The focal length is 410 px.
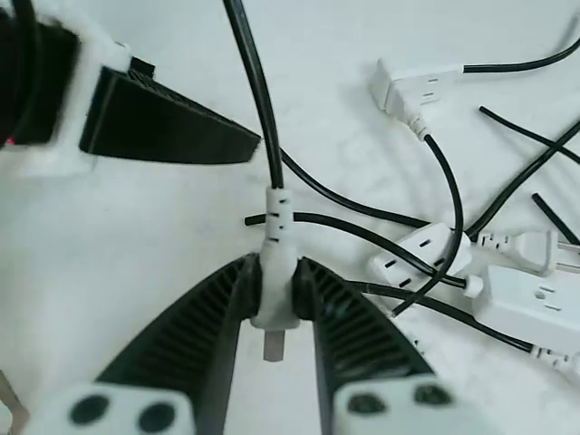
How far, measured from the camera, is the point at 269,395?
20.4 centimetres

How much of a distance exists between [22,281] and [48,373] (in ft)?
0.19

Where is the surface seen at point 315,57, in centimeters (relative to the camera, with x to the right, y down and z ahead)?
(1.2, -11.6, 29.7)

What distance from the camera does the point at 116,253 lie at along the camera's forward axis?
0.24 metres

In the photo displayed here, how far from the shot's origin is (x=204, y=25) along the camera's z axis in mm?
317

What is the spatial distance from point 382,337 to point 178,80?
0.853 feet

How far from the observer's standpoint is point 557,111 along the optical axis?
0.864ft

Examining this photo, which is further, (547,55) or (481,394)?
(547,55)

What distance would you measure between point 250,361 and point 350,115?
166 millimetres

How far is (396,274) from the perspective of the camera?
0.20 meters

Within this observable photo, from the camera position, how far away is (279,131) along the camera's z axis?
0.889 feet

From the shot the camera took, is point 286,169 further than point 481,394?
Yes

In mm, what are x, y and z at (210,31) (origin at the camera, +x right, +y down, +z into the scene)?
(-68, -143, 314)

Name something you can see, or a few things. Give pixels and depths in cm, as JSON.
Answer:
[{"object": "angled white plug", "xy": [408, 91], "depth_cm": 25.0}, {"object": "loose pronged plug", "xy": [535, 247], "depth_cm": 21.7}, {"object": "white two-prong plug", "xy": [274, 294], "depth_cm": 12.9}]

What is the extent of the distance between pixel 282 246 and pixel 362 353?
4.9 centimetres

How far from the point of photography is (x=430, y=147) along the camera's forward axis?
9.34 inches

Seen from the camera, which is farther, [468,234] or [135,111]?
[468,234]

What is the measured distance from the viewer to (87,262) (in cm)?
24.0
